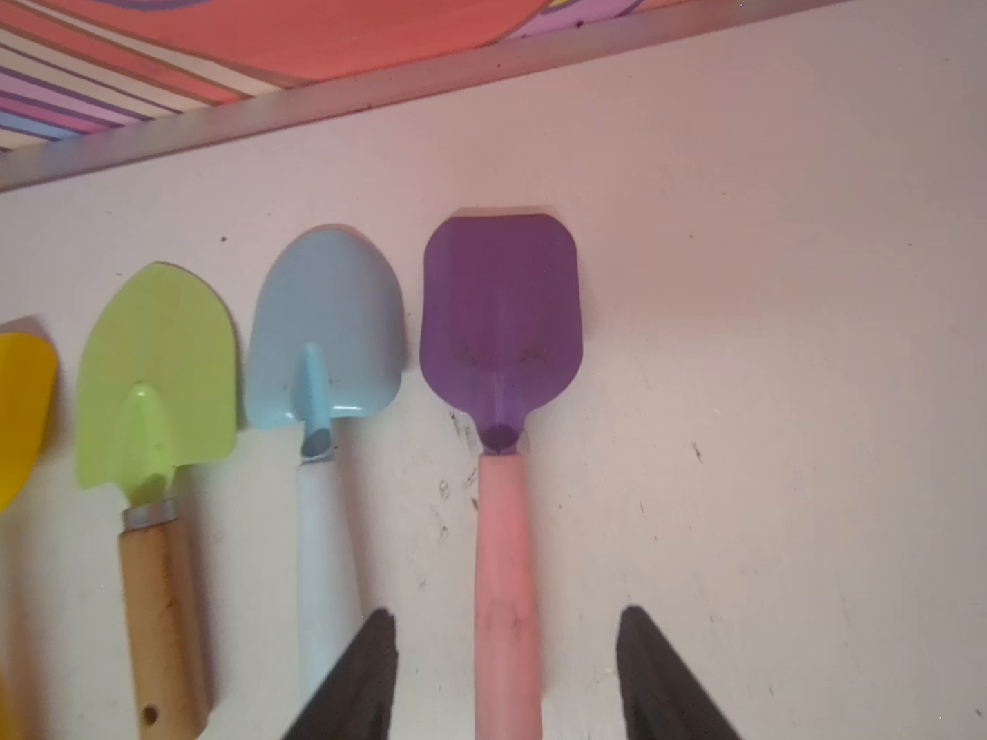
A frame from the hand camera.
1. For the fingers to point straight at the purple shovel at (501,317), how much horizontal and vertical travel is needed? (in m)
left 0.002 and up 0.022
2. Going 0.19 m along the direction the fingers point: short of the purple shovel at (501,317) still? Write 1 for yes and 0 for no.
0
